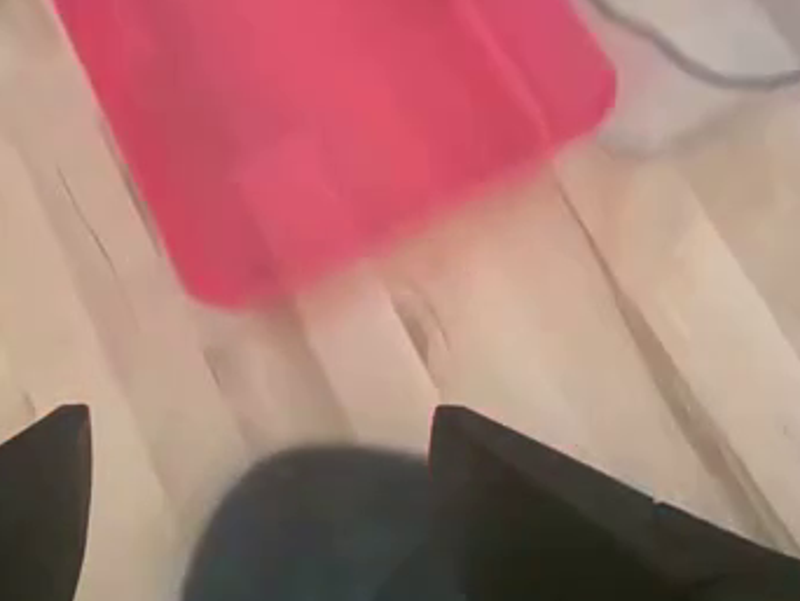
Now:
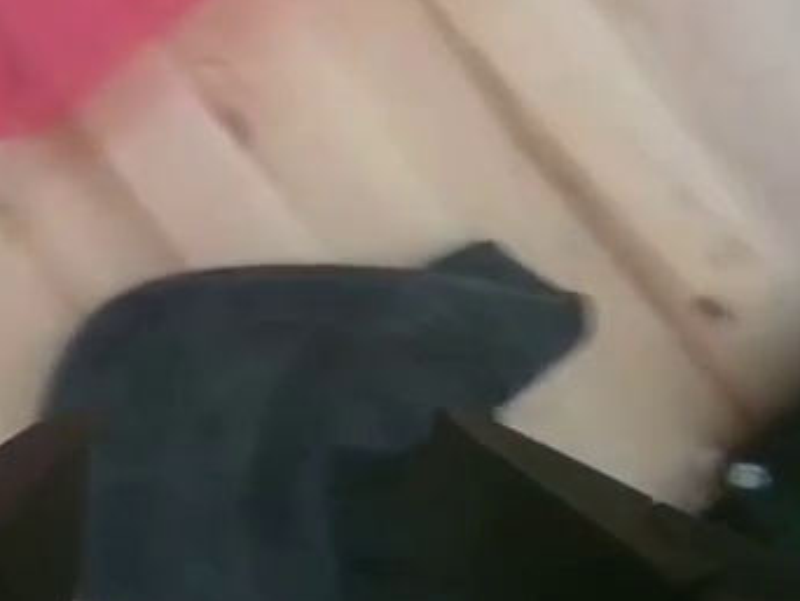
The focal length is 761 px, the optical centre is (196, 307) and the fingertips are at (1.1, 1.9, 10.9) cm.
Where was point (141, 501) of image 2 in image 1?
out of view
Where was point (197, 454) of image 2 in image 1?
[323, 598]
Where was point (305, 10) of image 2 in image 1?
[498, 259]
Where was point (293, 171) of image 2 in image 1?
[455, 382]
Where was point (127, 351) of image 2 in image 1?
[285, 492]
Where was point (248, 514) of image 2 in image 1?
out of view
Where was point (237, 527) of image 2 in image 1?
out of view
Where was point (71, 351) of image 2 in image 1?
[243, 482]
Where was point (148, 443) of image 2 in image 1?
[284, 574]
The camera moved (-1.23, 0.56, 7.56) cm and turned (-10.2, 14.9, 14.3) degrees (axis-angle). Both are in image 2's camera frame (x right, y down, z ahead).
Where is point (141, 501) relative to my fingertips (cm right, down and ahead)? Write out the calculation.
Match in image 1: out of view, so can't triangulate
Estimated depth ~ 28.1 cm
Right of the camera = (x - centre x) * depth / focal length = (141 - 196) * 28.1 / 761 = -2.0 cm
Down from the camera = (y - centre y) * depth / focal length = (501 - 307) * 28.1 / 761 = 7.2 cm
From the fingertips = (right, down, depth) - fingertips = (-2.0, 7.2, 28.1) - (1.1, 1.9, 10.9) = (-3.1, 5.3, 17.2) cm
Would closing now pinch that exact spot? no
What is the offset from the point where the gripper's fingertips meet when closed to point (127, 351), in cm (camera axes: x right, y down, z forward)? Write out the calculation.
Match in image 1: (285, 492)
Lens distortion: small, but the point shifts too little to triangulate reliably
Estimated depth ~ 27.9 cm
Right of the camera = (x - centre x) * depth / focal length = (127 - 196) * 27.9 / 761 = -2.5 cm
Down from the camera = (y - centre y) * depth / focal length = (351 - 307) * 27.9 / 761 = 1.6 cm
From the fingertips = (right, down, depth) - fingertips = (-2.5, 1.6, 27.9) - (1.1, 1.9, 10.9) = (-3.6, -0.3, 17.0) cm
Would closing now pinch that exact spot? no
